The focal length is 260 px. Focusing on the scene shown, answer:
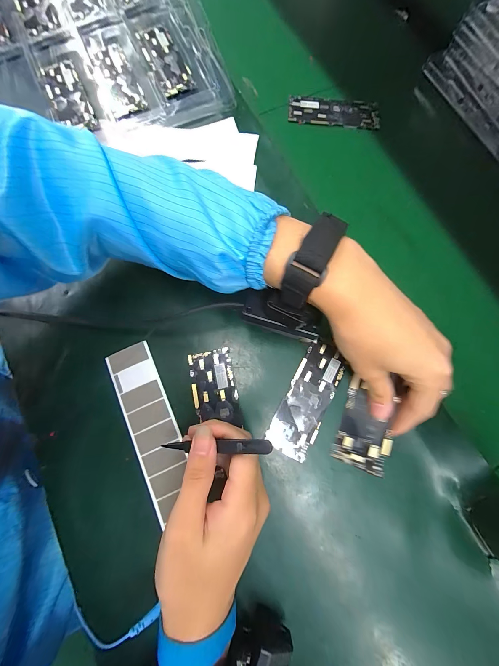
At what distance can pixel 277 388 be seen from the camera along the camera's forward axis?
0.886 feet

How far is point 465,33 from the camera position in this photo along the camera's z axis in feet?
1.074

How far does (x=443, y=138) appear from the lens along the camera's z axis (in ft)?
1.292

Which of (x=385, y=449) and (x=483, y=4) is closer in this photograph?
(x=385, y=449)

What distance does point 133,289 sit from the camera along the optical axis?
0.312m

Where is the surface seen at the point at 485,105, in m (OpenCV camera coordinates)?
(0.309, -0.296, 0.335)

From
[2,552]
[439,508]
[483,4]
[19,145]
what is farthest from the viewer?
[483,4]

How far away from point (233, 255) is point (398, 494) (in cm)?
26.7

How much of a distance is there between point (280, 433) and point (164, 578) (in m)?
0.137

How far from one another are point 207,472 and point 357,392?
0.541ft

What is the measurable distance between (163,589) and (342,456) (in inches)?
6.83

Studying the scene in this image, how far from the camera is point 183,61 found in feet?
1.148

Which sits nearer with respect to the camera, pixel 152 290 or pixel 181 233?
pixel 181 233

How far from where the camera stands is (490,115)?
33.3 cm

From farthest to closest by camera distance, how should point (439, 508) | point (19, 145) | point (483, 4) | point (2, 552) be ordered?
point (483, 4), point (439, 508), point (2, 552), point (19, 145)

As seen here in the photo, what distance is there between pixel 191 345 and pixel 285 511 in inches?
7.38

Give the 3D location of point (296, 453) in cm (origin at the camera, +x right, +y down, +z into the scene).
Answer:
(4.7, 11.8, 25.4)

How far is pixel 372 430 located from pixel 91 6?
2.186 feet

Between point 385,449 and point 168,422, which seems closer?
point 385,449

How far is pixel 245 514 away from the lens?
0.581 feet

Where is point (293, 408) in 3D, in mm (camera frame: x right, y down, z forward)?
(46, 77, 265)

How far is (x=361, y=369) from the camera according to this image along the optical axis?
214mm

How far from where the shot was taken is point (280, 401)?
0.267 meters
